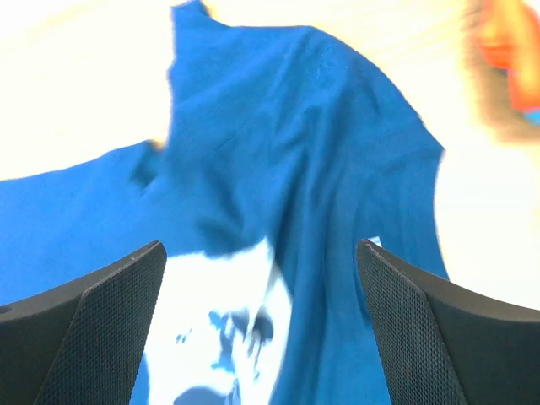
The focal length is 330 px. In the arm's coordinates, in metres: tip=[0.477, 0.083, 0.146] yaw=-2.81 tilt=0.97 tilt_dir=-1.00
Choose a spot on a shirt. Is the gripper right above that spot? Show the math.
Shirt: pixel (295, 143)
Spot straight below the gripper: (316, 237)
Gap right in the picture ≈ -0.014 m
Gap up in the picture ≈ 0.076 m
Picture right, in the arm's axes = (cos(yaw), sin(yaw)) = (cos(-2.81), sin(-2.81)) = (-0.946, -0.326)
Picture up, in the arm's axes = (-sin(yaw), cos(yaw)) = (0.326, -0.946)
Move = gap right × picture right + gap up × picture up = -0.014 × (-0.946, -0.326) + 0.076 × (0.326, -0.946) = (0.038, -0.067) m
Target = tip + move = (0.477, 0.083) + (0.038, -0.067) = (0.515, 0.016) m
Length of the move = √(0.038² + (-0.067)²) = 0.077 m
Lined up (within 0.02 m)? 0.077 ≥ 0.02, so no
